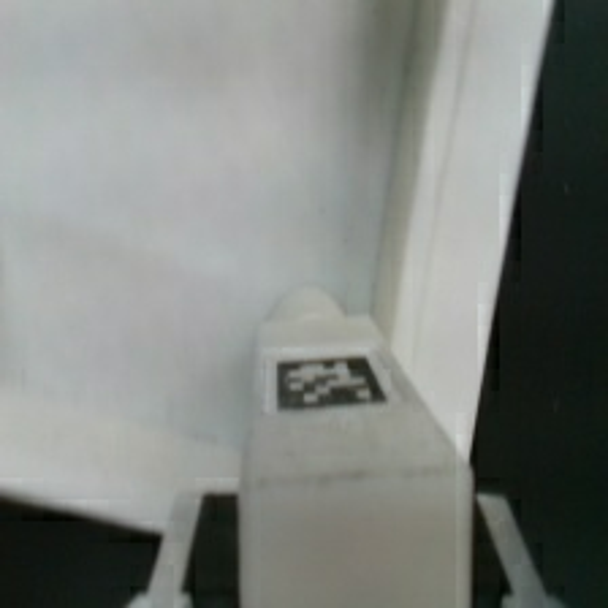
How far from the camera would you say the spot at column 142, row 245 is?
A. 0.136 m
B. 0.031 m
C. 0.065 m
A.
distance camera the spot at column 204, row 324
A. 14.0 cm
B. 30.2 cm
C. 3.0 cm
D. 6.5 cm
A.
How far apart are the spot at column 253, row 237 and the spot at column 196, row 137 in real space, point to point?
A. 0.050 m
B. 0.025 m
B.
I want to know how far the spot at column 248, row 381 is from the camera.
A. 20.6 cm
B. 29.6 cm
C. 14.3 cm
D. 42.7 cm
C.
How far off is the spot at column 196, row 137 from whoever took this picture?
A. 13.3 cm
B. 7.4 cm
A.
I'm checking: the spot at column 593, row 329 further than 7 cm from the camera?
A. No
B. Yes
B.
